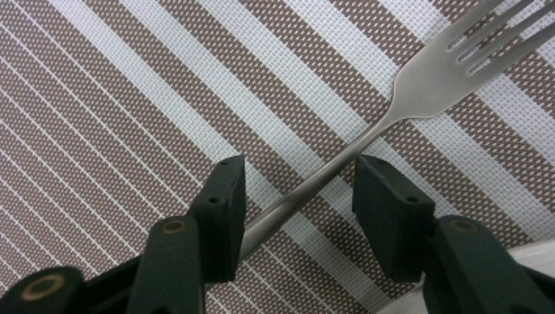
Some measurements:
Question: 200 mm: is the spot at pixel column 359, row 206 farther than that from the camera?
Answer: no

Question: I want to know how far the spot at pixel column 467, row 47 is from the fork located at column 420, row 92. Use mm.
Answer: About 21 mm.

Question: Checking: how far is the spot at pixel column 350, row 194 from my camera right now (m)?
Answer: That's 0.118 m.

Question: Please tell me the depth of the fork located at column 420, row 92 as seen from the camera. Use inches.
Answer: It's 4.2 in away.

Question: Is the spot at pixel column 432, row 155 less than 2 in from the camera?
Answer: no

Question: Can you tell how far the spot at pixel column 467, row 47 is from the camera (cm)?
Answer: 10.1 cm or so.

